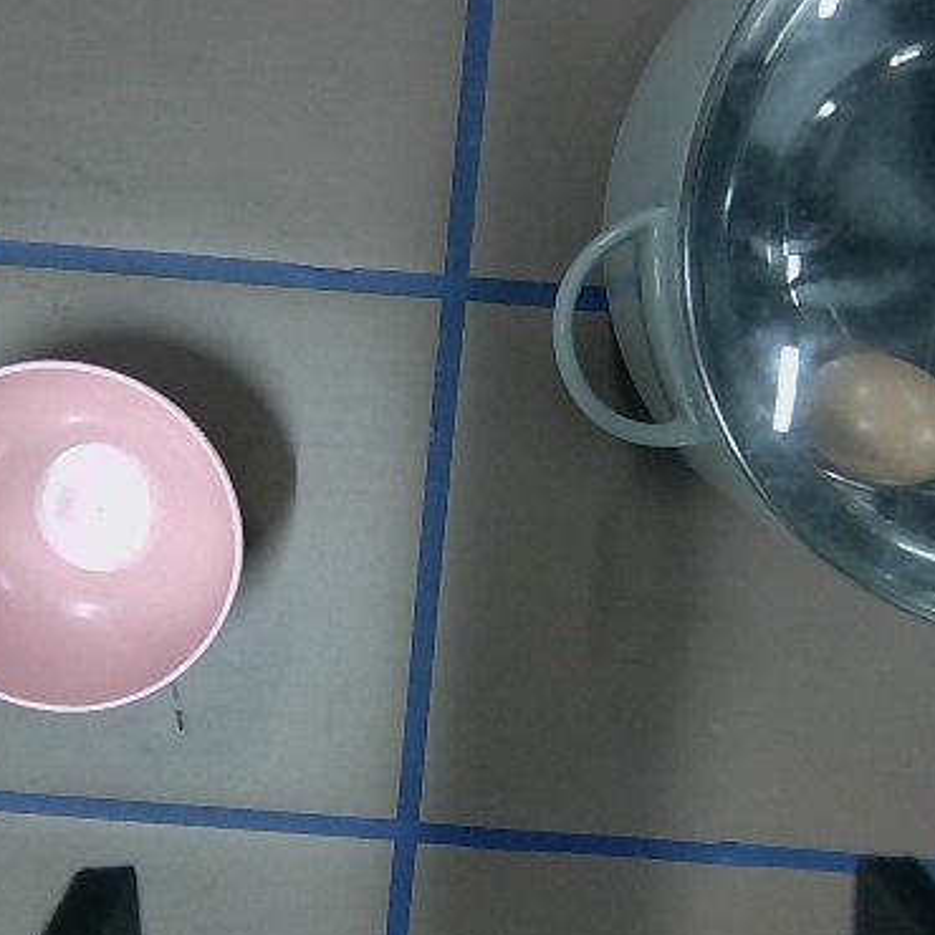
I need the distance between the fingertips and the egg. Tell me briefly.

Around 295 mm, I'd say.

I need the distance between the fingertips and the lid. Tell me briefly.

Around 348 mm, I'd say.

I need the distance between the fingertips and the bowl at (61, 526). Tell me briefly.

Around 356 mm, I'd say.

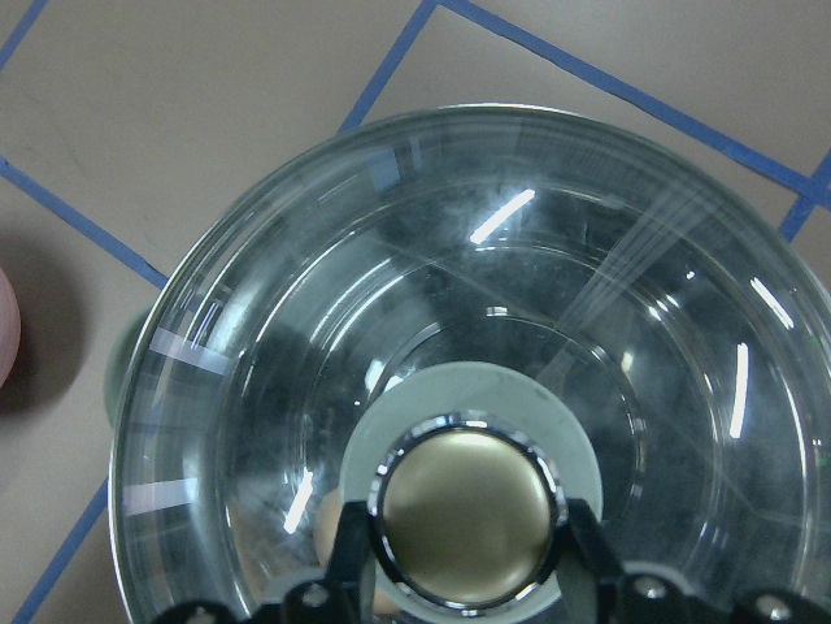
I need the distance between the fingertips and the lid at (509, 276). Tell me briefly.

Around 130 mm, I'd say.

I need the distance between the fingertips and the tan egg at (330, 506). Tell me briefly.

Around 117 mm, I'd say.

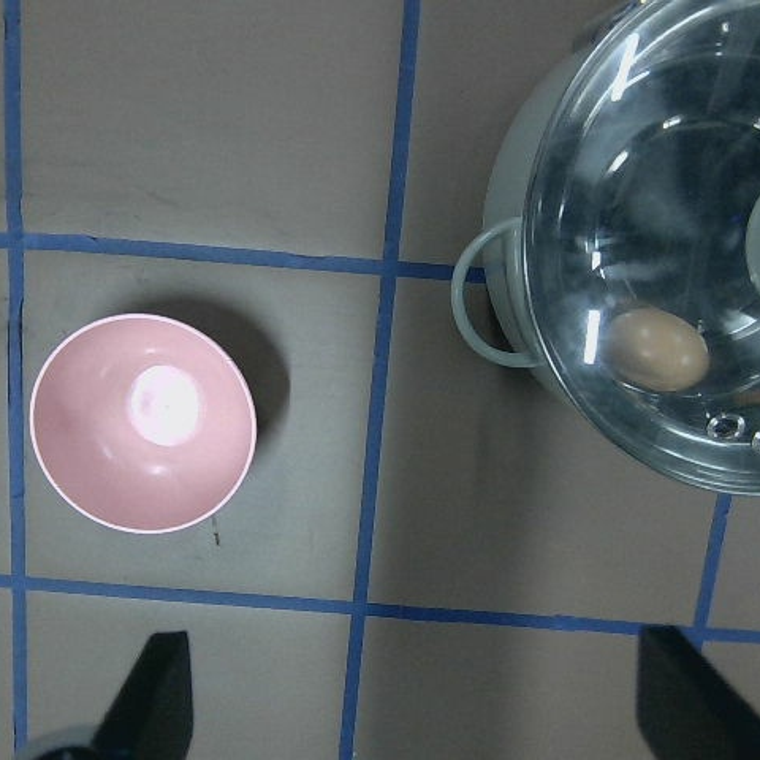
I need the distance between the fingertips and the lid. Tell me briefly.

Around 340 mm, I'd say.

I need the distance between the fingertips and the tan egg at (651, 349). Tell me briefly.

Around 293 mm, I'd say.

